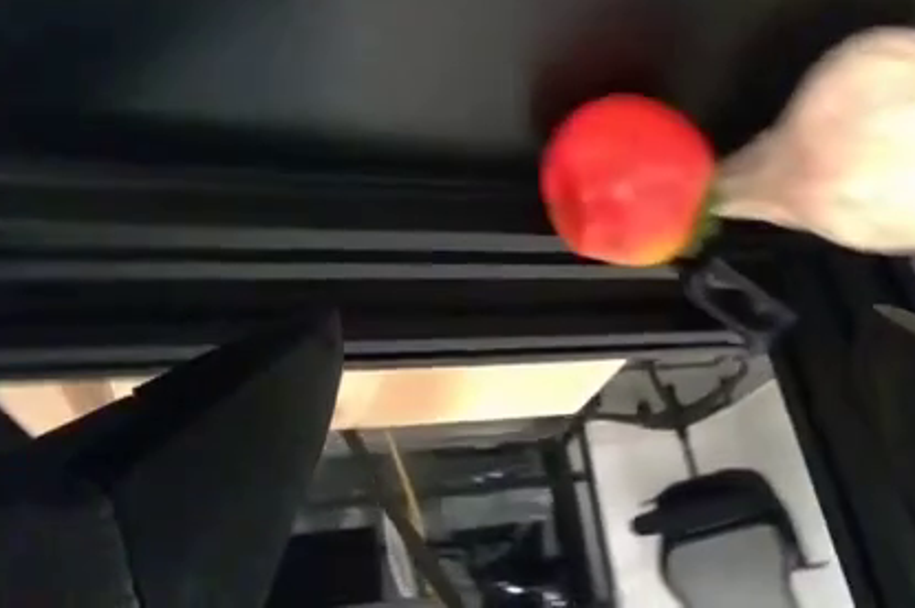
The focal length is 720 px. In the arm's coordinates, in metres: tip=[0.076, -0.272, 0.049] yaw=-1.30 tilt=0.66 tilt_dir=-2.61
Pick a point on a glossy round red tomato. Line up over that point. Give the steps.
Glossy round red tomato: at (629, 157)
Where the gripper would land: (533, 59)
Offset right in the picture ≈ 0.014 m
Offset up in the picture ≈ -0.004 m
Picture right, in the arm's axes = (cos(yaw), sin(yaw)) = (cos(-1.30), sin(-1.30)) = (0.267, -0.964)
Picture up, in the arm's axes = (-sin(yaw), cos(yaw)) = (0.964, 0.267)
Move = offset right × picture right + offset up × picture up = 0.014 × (0.267, -0.964) + (-0.004) × (0.964, 0.267) = (0.000, -0.015) m
New position = tip + move = (0.076, -0.272) + (0.000, -0.015) = (0.076, -0.287) m
Length of the move = √(0.000² + (-0.015)²) = 0.015 m
Lined up before moving (within 0.02 m)? 0.015 < 0.02, so yes
